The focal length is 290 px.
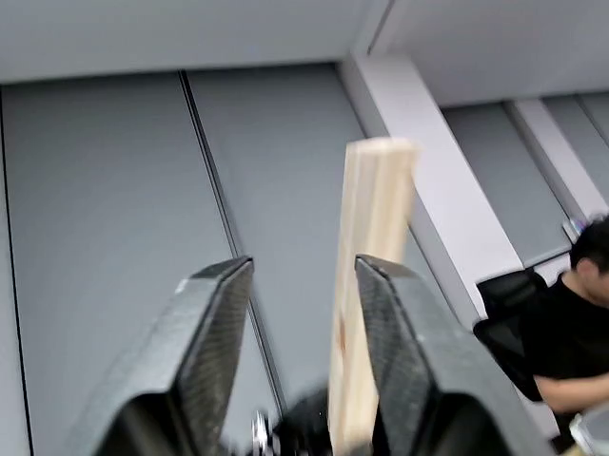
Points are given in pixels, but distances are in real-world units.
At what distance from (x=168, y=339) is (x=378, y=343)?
52 mm

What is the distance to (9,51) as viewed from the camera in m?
1.300

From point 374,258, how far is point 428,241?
1.693 m

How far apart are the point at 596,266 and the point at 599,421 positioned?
48.8cm

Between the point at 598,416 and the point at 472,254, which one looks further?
the point at 472,254

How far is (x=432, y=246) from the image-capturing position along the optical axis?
5.339 ft

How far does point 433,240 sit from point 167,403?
172.8cm

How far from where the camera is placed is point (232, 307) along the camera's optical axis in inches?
3.10

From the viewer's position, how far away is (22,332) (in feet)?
4.146

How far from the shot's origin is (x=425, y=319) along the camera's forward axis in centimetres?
6.4

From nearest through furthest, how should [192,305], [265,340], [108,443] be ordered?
[108,443], [192,305], [265,340]

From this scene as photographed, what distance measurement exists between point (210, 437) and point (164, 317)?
1.17 inches

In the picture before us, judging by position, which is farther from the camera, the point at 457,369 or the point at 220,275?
the point at 220,275

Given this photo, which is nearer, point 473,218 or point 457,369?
point 457,369

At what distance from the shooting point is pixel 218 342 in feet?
0.228

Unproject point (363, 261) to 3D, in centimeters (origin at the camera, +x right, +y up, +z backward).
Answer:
(1.9, -0.5, -9.2)

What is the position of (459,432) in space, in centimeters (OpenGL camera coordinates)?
(2.9, -3.5, -5.4)

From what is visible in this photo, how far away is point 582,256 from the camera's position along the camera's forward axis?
2.864 ft

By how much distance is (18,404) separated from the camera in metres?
1.159

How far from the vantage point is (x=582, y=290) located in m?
0.906

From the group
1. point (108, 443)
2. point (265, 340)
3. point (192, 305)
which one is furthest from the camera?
point (265, 340)

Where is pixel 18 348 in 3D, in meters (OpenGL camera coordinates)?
(-1.252, -0.452, -1.246)
